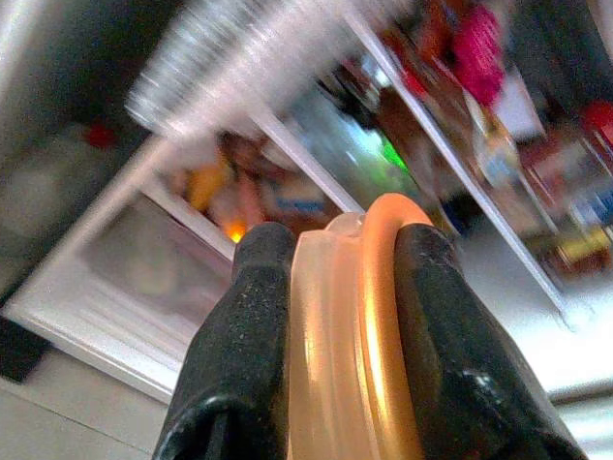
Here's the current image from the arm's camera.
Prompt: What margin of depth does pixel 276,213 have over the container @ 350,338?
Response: That's about 60.3 cm.

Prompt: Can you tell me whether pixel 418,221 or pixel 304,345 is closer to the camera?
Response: Going with pixel 304,345.

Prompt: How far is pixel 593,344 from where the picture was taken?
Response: Close to 57.9 cm.

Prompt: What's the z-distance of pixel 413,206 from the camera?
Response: Maybe 11.2 cm.

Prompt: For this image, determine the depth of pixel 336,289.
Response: 8.2 cm from the camera.

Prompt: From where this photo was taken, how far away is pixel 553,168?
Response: It's roughly 49.1 cm from the lens.

